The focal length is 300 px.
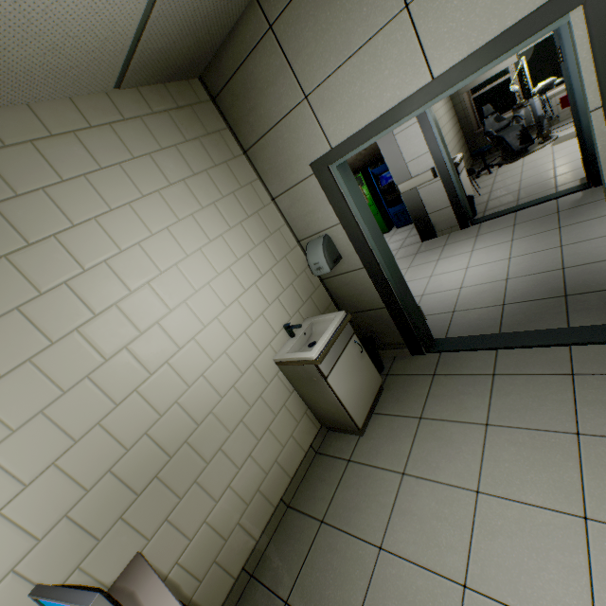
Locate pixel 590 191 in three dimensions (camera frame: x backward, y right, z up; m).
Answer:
(-4.09, 3.88, 1.50)

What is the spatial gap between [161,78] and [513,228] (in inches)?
183

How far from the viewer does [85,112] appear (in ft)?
6.50

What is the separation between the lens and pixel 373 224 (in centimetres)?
276

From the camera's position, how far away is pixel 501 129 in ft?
23.9

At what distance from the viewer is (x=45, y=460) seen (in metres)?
1.57

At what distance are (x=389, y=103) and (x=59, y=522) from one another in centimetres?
313

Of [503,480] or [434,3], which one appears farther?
[503,480]

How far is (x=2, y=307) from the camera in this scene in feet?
5.10

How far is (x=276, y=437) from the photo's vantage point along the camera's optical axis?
2590mm

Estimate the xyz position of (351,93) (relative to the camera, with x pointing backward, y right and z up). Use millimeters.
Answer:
(-2119, 341, 1467)

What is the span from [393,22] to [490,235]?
12.0ft

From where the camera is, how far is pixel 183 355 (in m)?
2.16

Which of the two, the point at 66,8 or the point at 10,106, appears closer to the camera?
the point at 66,8

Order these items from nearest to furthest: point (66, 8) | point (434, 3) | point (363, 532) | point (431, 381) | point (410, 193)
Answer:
point (66, 8) < point (434, 3) < point (363, 532) < point (431, 381) < point (410, 193)

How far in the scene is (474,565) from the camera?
5.31 feet

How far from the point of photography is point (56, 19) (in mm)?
1405

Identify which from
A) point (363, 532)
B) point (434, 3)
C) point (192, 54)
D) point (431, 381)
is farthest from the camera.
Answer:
point (431, 381)

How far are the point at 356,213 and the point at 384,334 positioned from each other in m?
1.39

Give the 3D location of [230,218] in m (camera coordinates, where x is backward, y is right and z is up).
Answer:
(-2.64, -0.63, 0.74)

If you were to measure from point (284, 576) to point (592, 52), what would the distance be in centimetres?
352

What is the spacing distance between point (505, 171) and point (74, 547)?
8.61 metres

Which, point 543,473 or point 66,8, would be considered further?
point 543,473
